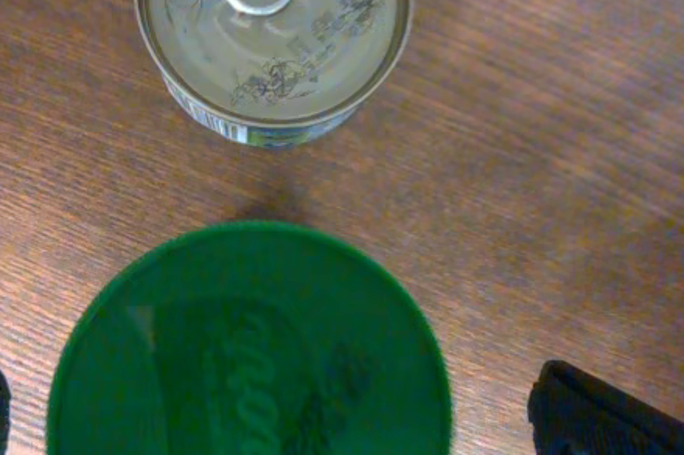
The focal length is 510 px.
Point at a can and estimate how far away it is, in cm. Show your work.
Position in the image: (277, 10)
Edges: (145, 40), (406, 40)
Span in the image = 406 - 145 = 261 px
Actual span: about 7.2 cm
Depth = focal length * actual span / span in the image = 510 * 7.2 / 261 = 14.1 cm
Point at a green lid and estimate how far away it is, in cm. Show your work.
Position in the image: (249, 376)
Edges: (62, 357), (440, 357)
Span in the image = 440 - 62 = 378 px
Actual span: about 6.2 cm
Depth = focal length * actual span / span in the image = 510 * 6.2 / 378 = 8.4 cm
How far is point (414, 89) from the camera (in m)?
0.18
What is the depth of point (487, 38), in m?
0.18
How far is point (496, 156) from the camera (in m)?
0.18
